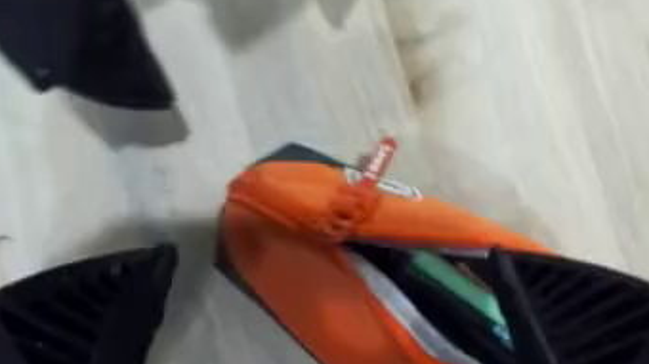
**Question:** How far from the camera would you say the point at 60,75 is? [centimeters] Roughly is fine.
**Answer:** 23

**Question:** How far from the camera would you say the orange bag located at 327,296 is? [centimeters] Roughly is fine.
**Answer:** 30

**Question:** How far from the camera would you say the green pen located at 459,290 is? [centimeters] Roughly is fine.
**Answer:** 31

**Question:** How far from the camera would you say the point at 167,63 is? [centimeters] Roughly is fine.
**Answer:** 36

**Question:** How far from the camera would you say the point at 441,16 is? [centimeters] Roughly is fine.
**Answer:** 39

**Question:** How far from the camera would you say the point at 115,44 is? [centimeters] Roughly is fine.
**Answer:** 24

